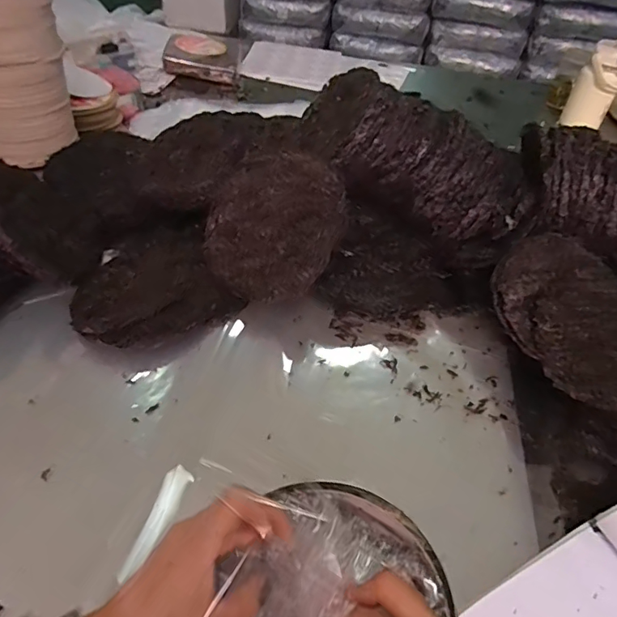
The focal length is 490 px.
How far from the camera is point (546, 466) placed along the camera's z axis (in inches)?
22.38

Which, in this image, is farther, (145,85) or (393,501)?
(145,85)

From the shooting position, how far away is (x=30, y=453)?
1.658ft

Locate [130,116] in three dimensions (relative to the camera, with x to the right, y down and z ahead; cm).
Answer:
(-40.4, -43.7, 111.8)

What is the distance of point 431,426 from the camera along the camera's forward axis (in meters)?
0.586

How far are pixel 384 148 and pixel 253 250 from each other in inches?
9.38

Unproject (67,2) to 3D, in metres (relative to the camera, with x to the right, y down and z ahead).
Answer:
(-0.708, -0.900, 1.446)

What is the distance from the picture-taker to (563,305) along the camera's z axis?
24.95 inches

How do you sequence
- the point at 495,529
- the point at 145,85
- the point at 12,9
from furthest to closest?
the point at 145,85, the point at 12,9, the point at 495,529

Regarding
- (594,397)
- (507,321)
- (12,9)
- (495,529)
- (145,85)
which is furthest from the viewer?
(145,85)

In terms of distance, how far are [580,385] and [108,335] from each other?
1.859 feet

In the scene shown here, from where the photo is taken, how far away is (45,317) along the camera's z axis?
0.672 metres

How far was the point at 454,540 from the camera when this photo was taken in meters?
0.487

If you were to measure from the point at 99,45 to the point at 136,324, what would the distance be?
0.899 m

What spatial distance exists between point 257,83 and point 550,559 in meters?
1.243

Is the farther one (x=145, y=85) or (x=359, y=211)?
(x=145, y=85)

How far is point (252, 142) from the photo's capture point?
746 millimetres

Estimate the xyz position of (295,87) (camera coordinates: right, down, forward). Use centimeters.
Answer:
(-3.7, -60.7, 135.0)

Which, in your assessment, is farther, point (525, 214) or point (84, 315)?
point (525, 214)

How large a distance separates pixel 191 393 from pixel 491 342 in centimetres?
41.8

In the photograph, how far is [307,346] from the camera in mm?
655

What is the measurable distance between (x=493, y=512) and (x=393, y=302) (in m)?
0.288

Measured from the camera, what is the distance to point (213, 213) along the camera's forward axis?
2.312 ft
